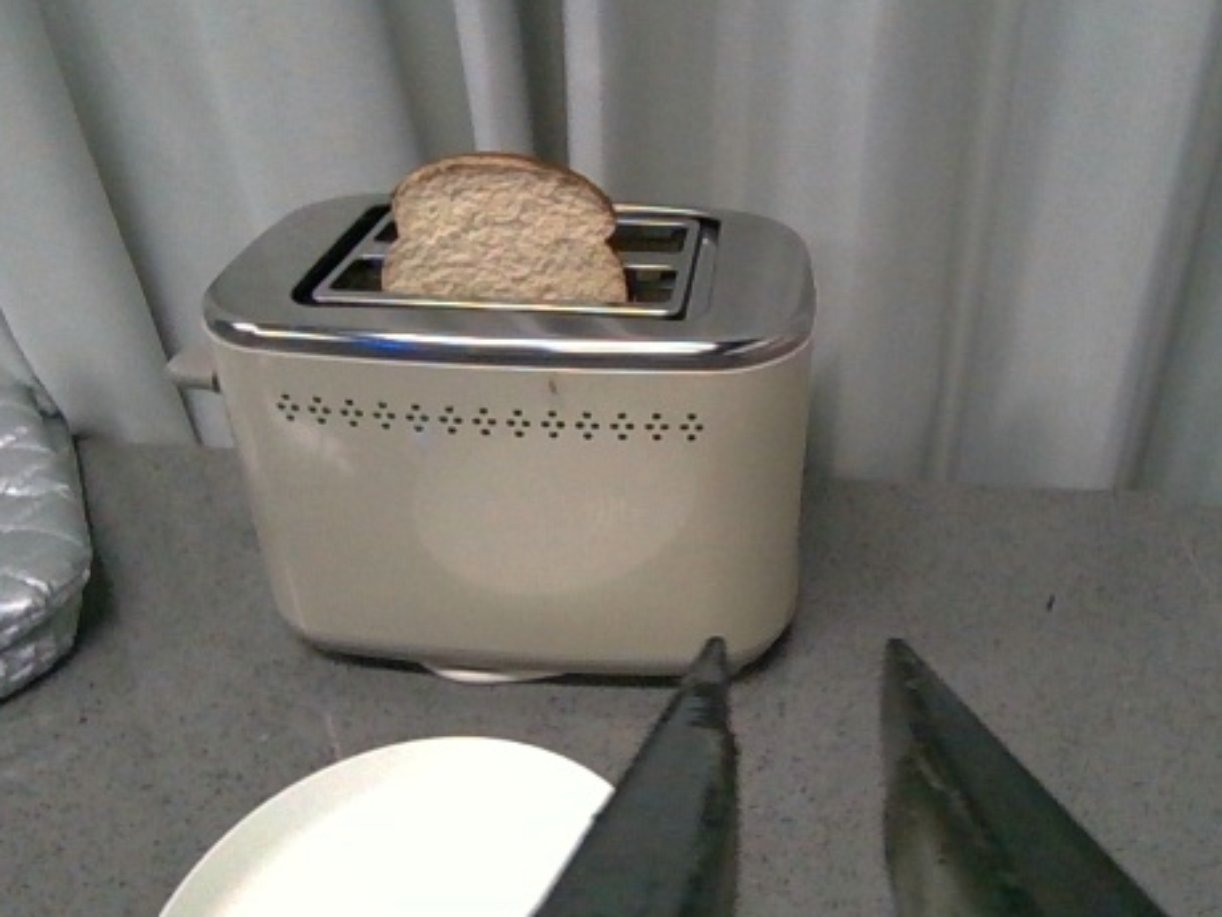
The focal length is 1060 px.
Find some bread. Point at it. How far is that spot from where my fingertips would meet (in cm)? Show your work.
Where the fingertips would meet: pixel (776, 666), depth ~ 10.0 cm
Bread: pixel (504, 229), depth ~ 43.3 cm
Forward = object depth - fingertip depth = 43.3 - 10.0 = 33.3 cm
Right of the fingertips ~ -8.5 cm
Down from the fingertips ~ -10.4 cm
Straight-line distance = sqrt(forward**2 + right**2 + down**2) = sqrt(33.3**2 + (-8.5)**2 + (-10.4)**2) = 35.9 cm
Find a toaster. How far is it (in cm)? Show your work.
Position in the image: (510, 454)
Edges: (231, 427), (803, 453)
Apparent span = sqrt((803 - 231)**2 + (453 - 427)**2) = 573 px
Physical span ~ 23.6 cm
Depth = focal length * physical span / apparent span = 1060 * 23.6 / 573 = 43.7 cm
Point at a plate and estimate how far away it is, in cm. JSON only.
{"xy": [345, 897], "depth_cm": 39.4}
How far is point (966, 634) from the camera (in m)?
0.523
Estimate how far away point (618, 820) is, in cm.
7.3
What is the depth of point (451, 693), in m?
0.491
